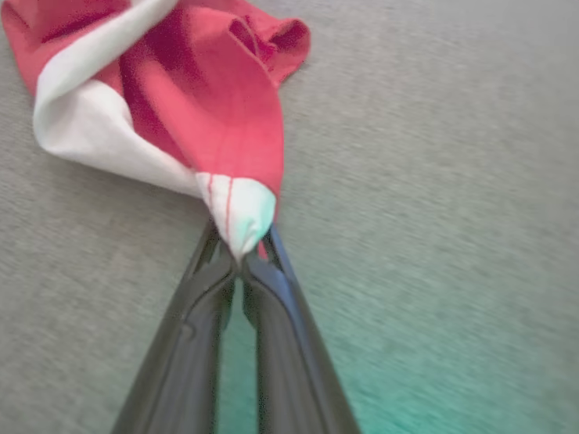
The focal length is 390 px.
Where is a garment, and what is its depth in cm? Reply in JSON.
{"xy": [156, 59], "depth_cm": 12.6}
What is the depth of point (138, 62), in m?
0.124
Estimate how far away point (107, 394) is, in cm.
9.4
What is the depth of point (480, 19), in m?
0.203
